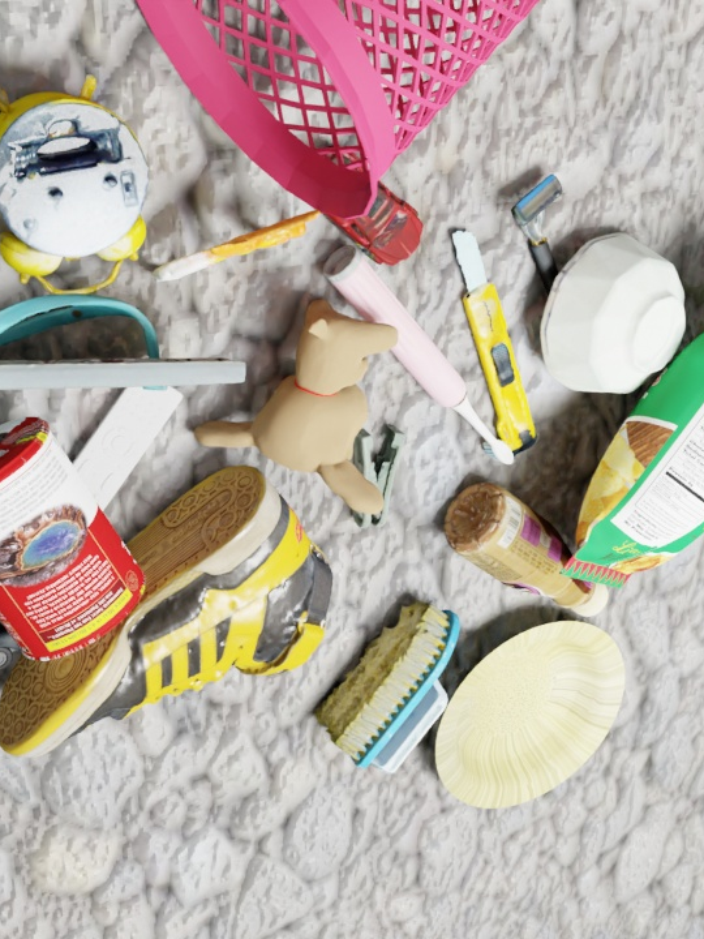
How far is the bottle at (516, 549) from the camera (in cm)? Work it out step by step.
Edges: (450, 501), (607, 604)
Actual size parallel to the image plane ≈ 14.5 cm
Apparent size = √((607 - 450)² + (604 - 501)²) = 188 px
Focal length ≈ 1200 px
Depth = focal length × actual size / apparent size = 1200 × 14.5 / 188 = 92.6 cm
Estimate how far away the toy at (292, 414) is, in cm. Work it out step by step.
Edges: (195, 427), (383, 507)
Actual size parallel to the image plane ≈ 13.0 cm
Apparent size = √((383 - 195)² + (507 - 427)²) = 204 px
Depth = focal length × actual size / apparent size = 1200 × 13.0 / 204 = 76.5 cm
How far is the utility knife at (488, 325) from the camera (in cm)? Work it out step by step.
Edges: (459, 227), (522, 451)
Actual size parallel to the image plane ≈ 16.6 cm
Apparent size = √((522 - 459)² + (451 - 227)²) = 233 px
Depth = focal length × actual size / apparent size = 1200 × 16.6 / 233 = 85.5 cm
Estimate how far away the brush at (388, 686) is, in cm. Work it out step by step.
Edges: (457, 616), (344, 753)
Actual size parallel to the image plane ≈ 13.7 cm
Apparent size = √((457 - 344)² + (753 - 616)²) = 178 px
Depth = focal length × actual size / apparent size = 1200 × 13.7 / 178 = 92.4 cm
